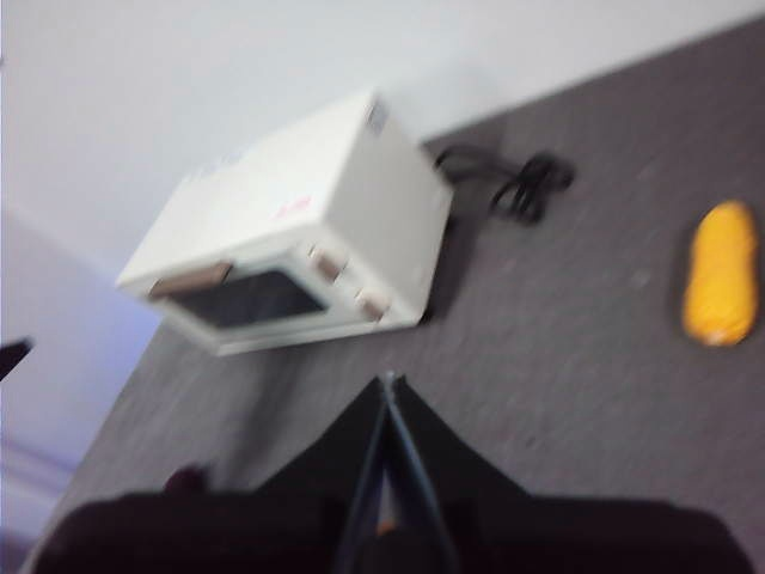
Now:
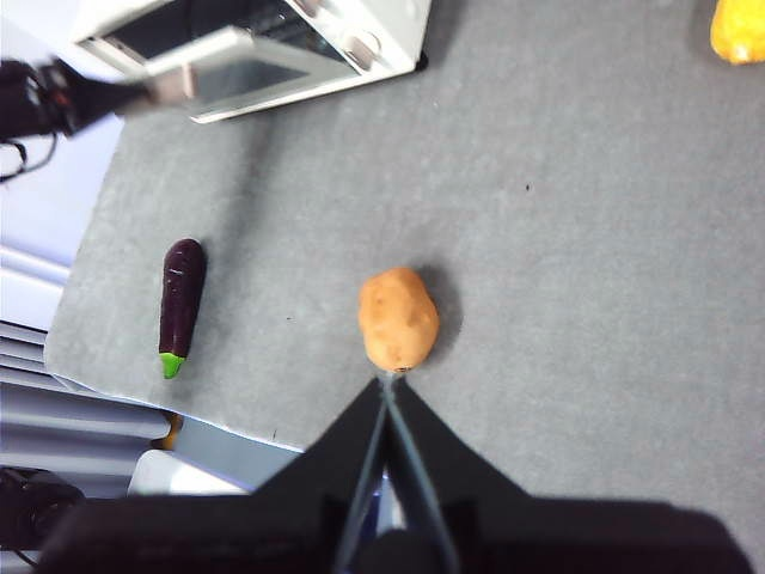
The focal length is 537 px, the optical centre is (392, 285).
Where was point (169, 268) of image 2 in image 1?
hidden
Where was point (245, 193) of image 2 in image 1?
[254, 420]
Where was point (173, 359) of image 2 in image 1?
out of view
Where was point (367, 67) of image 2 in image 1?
[377, 318]
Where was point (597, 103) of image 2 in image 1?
[587, 367]
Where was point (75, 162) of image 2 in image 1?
[94, 373]
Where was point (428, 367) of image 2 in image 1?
out of view
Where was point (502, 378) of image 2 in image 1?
out of view
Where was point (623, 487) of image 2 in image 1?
out of view
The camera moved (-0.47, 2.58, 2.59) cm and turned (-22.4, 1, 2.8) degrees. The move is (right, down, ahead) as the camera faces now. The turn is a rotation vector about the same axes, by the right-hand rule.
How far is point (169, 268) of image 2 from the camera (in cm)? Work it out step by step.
Same point in image 1: hidden, so can't triangulate
Depth: about 65.0 cm
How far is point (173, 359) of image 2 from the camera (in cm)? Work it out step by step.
Same point in image 1: out of view, so can't triangulate
Depth: about 62.9 cm
